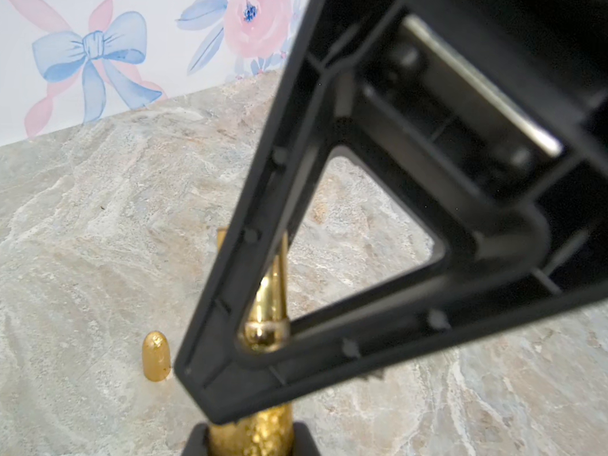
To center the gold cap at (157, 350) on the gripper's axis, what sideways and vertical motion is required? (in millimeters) 62 mm to the left, 101 mm down.
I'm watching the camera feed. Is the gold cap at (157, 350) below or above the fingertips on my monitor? Above.
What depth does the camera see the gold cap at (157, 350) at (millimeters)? 256 mm.
